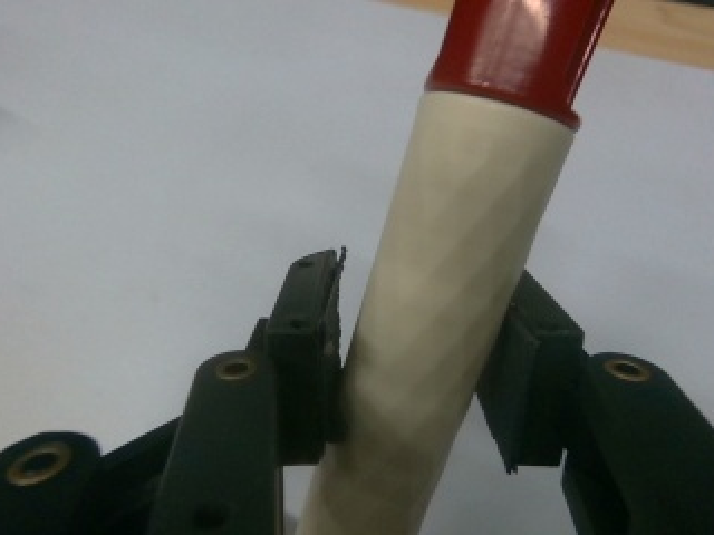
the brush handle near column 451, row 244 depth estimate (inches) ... 3
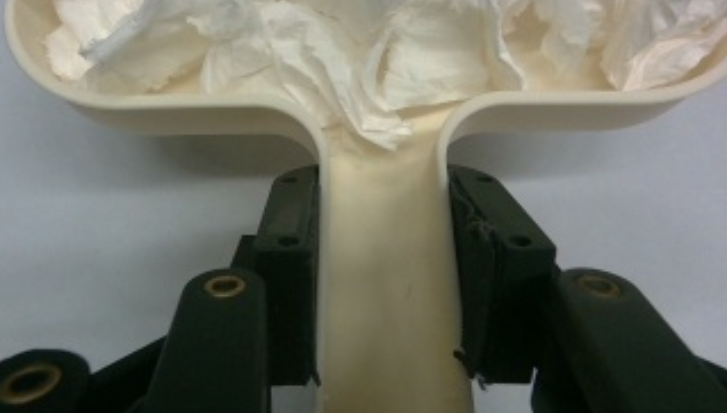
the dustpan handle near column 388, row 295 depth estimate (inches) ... 4
